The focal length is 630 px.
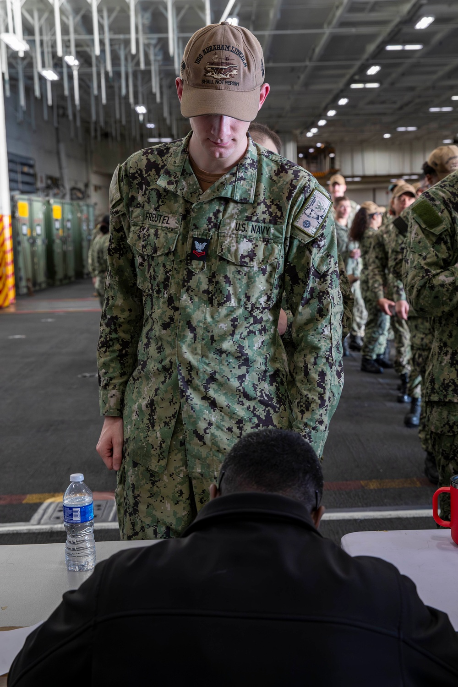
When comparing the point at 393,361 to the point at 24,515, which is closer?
the point at 24,515

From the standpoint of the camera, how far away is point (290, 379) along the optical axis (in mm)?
1630

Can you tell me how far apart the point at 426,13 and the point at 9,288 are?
30.7 ft

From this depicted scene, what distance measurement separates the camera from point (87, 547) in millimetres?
1347

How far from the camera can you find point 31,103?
628 inches

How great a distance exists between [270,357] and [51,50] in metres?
12.3

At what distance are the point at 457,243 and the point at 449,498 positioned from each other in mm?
892

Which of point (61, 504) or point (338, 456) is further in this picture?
point (338, 456)

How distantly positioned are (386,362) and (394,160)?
23.1m

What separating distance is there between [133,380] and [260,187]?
1.92 ft

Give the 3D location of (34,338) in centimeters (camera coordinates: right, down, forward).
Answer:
(-278, -8, 894)

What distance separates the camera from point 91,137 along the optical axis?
22062 millimetres

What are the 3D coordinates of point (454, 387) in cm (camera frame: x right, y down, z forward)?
(79, 15, 219)

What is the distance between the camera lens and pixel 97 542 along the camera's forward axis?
1455 millimetres

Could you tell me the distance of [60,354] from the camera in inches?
303

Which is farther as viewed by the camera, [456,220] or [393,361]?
[393,361]

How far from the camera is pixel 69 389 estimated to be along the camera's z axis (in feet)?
19.7

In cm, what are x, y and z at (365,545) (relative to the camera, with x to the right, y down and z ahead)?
(31, 45, 140)

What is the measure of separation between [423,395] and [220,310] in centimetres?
120

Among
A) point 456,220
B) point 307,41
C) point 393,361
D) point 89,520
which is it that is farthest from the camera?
point 307,41

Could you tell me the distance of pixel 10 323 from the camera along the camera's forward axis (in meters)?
10.4

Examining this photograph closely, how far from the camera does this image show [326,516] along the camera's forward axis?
10.6 ft

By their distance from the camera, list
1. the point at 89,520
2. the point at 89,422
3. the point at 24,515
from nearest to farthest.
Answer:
the point at 89,520
the point at 24,515
the point at 89,422
